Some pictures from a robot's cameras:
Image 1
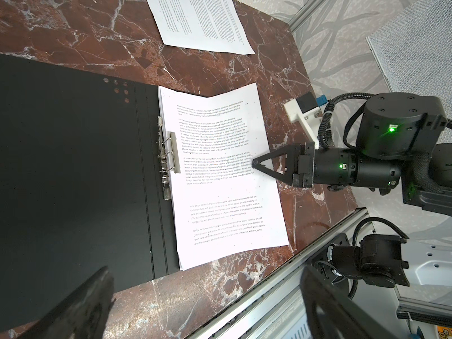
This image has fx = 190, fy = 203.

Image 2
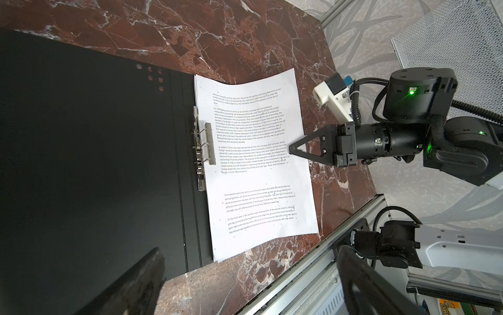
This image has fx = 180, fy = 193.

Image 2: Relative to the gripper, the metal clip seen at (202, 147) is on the left.
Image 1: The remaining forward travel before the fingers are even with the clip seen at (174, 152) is 23.5 centimetres.
